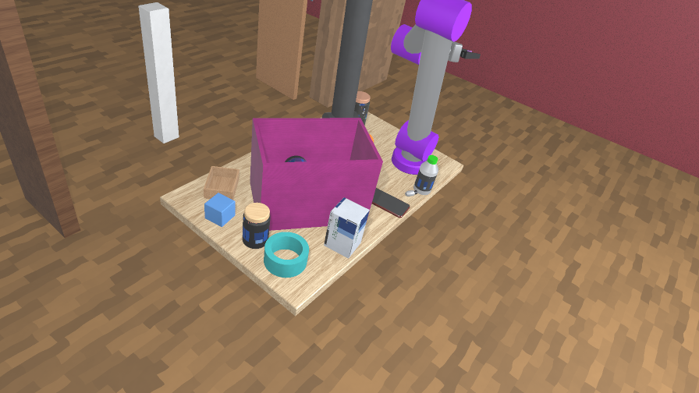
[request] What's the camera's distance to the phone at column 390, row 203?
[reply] 1.39 metres
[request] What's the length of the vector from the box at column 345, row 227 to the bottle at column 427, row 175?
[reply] 0.38 metres
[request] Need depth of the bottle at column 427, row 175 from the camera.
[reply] 1.41 metres
